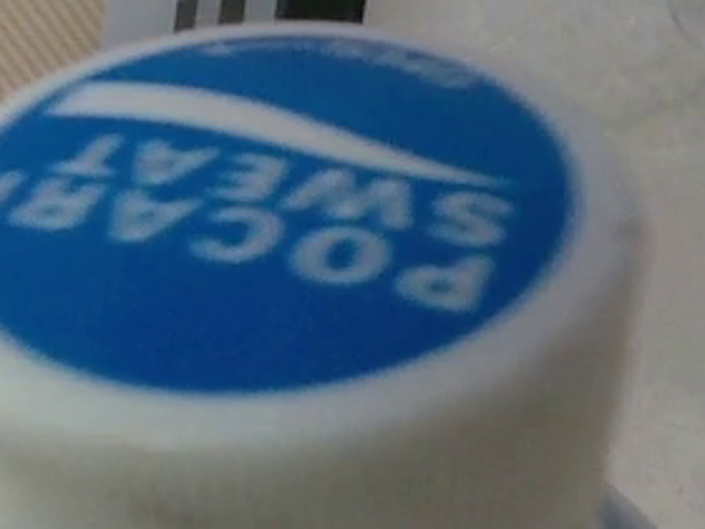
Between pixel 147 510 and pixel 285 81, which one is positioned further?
pixel 285 81

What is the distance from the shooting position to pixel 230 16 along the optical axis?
1.850 feet

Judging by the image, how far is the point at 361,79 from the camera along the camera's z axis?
6.9 centimetres

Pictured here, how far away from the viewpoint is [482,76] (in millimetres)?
70

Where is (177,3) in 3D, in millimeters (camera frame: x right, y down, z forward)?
(-111, -164, 645)

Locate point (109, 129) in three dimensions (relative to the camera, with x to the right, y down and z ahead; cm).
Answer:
(-1.6, -0.9, 6.5)

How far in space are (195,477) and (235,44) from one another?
0.121 feet

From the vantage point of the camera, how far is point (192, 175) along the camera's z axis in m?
0.061

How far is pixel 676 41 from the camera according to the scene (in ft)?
1.090

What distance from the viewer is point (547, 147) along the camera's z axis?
0.208ft

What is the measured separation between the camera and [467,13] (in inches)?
17.18

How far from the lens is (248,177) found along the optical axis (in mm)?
61

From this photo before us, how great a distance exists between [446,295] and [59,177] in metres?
0.025

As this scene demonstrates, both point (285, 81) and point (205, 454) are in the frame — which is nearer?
point (205, 454)

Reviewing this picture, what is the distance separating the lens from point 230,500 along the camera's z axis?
0.047 meters

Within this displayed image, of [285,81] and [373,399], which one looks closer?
[373,399]

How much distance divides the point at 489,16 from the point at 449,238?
0.381 meters

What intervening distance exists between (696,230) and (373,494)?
28.8 centimetres

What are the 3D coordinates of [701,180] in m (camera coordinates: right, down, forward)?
(0.108, -0.025, 0.316)

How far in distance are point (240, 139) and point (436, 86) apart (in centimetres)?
1.4
